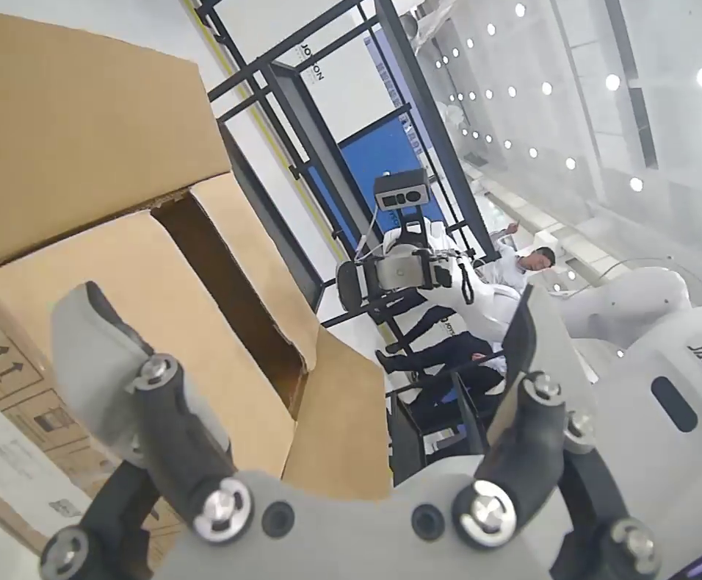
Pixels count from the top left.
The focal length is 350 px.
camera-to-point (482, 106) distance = 600.9cm
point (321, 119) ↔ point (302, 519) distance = 130.2cm
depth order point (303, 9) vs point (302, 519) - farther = point (303, 9)
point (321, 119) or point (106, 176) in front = point (106, 176)
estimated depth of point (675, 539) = 31.1cm
